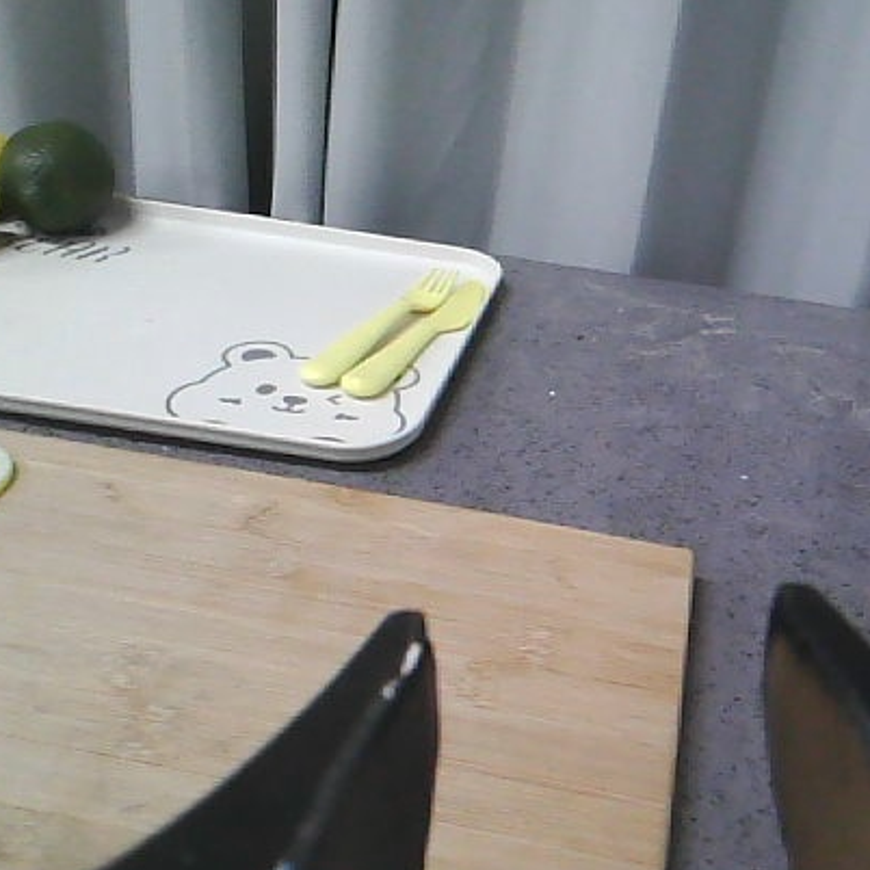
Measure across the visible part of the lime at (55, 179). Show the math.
True span ≈ 6.8 cm
Endpoints: (55, 122), (55, 232)
Span in pixels = 232 - 122 = 110 px
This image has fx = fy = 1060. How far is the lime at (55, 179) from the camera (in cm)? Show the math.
Depth = focal length · true span / span in pixels = 1060 · 6.8 / 110 = 65.5 cm
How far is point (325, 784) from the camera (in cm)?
7.9
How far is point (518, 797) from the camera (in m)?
0.314
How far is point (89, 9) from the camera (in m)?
0.762
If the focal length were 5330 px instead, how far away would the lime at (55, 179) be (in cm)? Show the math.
Depth = focal length · true span / span in pixels = 5330 · 6.8 / 110 = 329.5 cm
